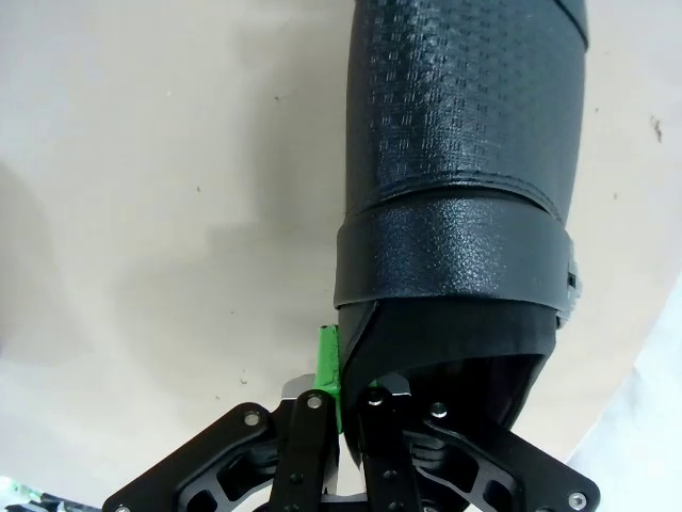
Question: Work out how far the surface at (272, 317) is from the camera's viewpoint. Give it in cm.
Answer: ~20.0 centimeters

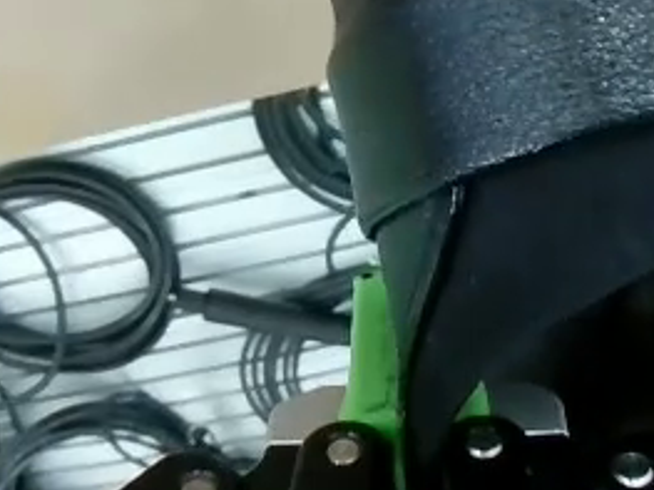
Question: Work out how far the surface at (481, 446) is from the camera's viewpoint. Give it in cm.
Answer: ~10.8 centimeters

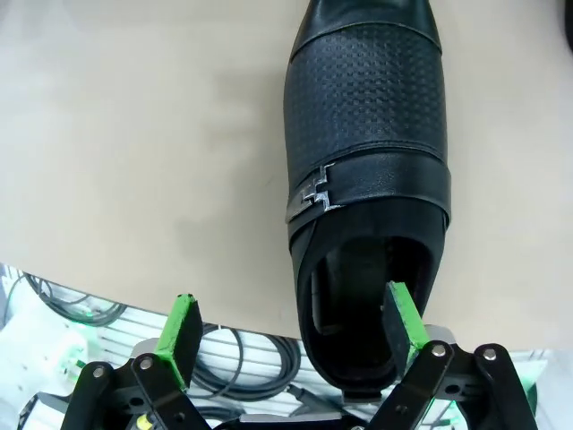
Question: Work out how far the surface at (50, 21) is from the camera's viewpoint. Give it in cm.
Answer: ~18.3 centimeters

